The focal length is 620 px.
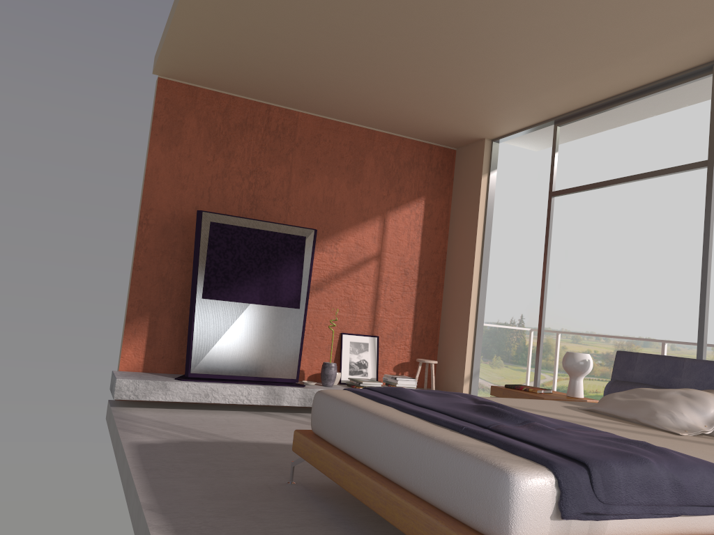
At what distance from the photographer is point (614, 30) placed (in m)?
4.30

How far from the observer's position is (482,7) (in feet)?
13.7

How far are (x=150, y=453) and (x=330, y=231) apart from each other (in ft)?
11.1

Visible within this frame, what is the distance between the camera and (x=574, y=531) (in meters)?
2.05

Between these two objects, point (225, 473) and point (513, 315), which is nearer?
point (225, 473)

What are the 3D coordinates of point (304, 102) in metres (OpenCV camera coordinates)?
(-0.54, -1.71, 6.39)

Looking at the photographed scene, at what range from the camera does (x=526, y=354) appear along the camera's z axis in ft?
74.8

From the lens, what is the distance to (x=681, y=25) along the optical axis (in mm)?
4131

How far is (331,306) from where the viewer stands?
6747 millimetres

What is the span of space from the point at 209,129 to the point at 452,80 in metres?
2.49

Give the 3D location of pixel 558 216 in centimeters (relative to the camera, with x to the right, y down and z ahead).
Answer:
(749, -188, 2304)

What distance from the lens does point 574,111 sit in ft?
19.2

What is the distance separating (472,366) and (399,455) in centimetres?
437

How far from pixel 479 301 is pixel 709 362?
10.1 ft

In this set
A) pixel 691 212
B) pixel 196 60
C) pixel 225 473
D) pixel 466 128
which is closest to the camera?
pixel 225 473

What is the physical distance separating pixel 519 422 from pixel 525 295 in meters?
21.1

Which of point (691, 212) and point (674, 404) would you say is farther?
point (691, 212)

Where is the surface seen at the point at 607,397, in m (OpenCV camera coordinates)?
(1.54, 0.80, 3.79)

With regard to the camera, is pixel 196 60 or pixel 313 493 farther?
pixel 196 60

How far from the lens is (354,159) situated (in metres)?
6.92

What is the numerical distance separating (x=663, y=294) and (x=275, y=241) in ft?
64.3

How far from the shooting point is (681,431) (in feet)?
10.5

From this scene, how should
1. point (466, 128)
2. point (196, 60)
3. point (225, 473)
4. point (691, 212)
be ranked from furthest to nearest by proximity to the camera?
point (691, 212)
point (466, 128)
point (196, 60)
point (225, 473)
